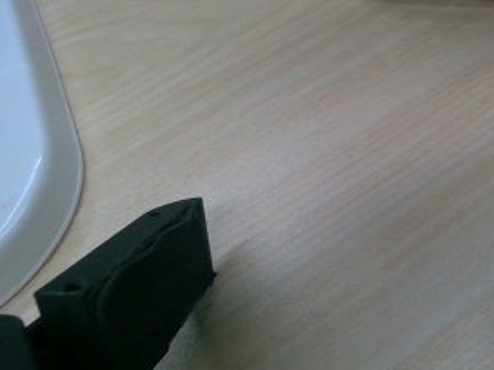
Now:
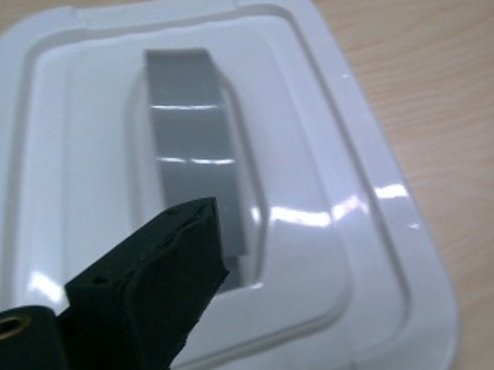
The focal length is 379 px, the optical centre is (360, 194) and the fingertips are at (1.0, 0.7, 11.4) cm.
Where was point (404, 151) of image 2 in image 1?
[63, 8]
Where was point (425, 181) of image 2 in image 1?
[84, 35]
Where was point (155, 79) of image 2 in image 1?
out of view
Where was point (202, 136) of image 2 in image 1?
out of view
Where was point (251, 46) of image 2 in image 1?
out of view
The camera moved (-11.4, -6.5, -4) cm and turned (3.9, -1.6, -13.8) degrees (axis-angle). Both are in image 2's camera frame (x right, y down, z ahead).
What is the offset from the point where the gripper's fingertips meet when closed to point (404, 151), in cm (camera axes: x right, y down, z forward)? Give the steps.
Match in image 1: (63, 8)
Lens distortion: small
With the camera's turn undone = (63, 8) rotated by (-3.9, 1.6, 13.8) degrees = (136, -18)
Parallax in x = 136 − 404 = -268 px
Pixels from centre = 136 − 360 = -224 px
Depth = (focal length × move right − pixels from centre × move ahead) / parallax = (379 × (-11.4) − (-224) × (-4)) / (-268) = (-4320.6 − 896) / (-268) = -5216.6 / (-268) = 19.5 cm
Right of the camera = (x − centre x) × depth / focal length = (404 − 360) × 19.5 / 379 = 2.3 cm
Down from the camera = (y − centre y) × depth / focal length = (151 − 194) × 19.5 / 379 = -2.2 cm
From the fingertips = (right, down, depth) − fingertips = (2.3, -2.2, 19.5) − (1.0, 0.7, 11.4) = (1.3, -2.9, 8.1) cm
If I closed now, would that point be between the fingertips? no
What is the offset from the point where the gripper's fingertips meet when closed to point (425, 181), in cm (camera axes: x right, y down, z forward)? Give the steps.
Match in image 1: (84, 35)
Lens distortion: small
With the camera's turn undone = (84, 35) rotated by (-3.9, 1.6, 13.8) degrees = (148, 10)
Parallax in x = 148 − 425 = -277 px
Pixels from centre = 148 − 360 = -212 px
Depth = (focal length × move right − pixels from centre × move ahead) / parallax = (379 × (-11.4) − (-212) × (-4)) / (-277) = (-4320.6 − 848) / (-277) = -5168.6 / (-277) = 18.7 cm
Right of the camera = (x − centre x) × depth / focal length = (425 − 360) × 18.7 / 379 = 3.2 cm
Down from the camera = (y − centre y) × depth / focal length = (181 − 194) × 18.7 / 379 = -0.6 cm
From the fingertips = (right, down, depth) − fingertips = (3.2, -0.6, 18.7) − (1.0, 0.7, 11.4) = (2.2, -1.3, 7.3) cm
If I closed now, would that point be between the fingertips? no
